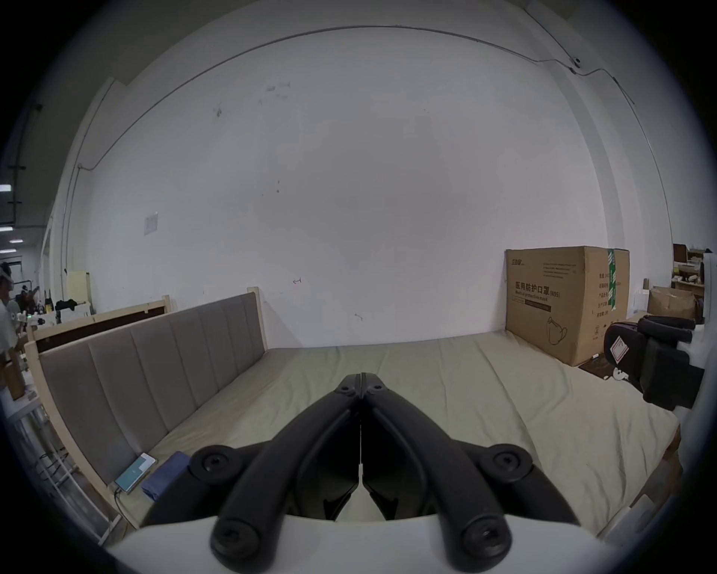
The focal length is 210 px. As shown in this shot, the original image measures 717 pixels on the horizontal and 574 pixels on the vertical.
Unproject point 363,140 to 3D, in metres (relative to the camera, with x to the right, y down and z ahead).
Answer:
(0.030, -0.860, 1.045)

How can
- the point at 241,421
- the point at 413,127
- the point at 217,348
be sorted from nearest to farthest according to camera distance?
the point at 241,421, the point at 217,348, the point at 413,127

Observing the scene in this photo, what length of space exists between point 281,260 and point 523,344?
4.565 ft

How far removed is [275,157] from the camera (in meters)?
1.079

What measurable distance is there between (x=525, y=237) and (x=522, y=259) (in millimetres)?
267

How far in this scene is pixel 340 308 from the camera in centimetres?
116.5

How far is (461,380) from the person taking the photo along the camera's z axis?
2.230 feet

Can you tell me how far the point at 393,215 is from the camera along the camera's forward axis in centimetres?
109.2

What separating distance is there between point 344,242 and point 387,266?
266mm

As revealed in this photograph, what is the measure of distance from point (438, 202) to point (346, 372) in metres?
0.991

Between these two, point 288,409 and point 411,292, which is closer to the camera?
point 288,409

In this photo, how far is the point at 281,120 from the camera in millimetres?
1044

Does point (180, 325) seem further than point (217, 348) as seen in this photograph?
No

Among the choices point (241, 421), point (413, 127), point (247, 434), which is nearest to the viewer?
point (247, 434)

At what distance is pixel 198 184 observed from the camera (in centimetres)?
111.6

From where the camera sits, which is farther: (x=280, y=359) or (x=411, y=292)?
(x=411, y=292)

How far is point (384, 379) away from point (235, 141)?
1.684 meters

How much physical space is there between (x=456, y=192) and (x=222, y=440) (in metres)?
1.499

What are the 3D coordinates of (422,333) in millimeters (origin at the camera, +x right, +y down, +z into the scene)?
(362, 258, 1154)

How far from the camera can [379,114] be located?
1.018 metres

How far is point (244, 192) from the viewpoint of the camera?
43.80 inches

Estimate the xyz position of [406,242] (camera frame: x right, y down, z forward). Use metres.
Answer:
(0.254, -0.243, 1.105)

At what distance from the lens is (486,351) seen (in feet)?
2.866
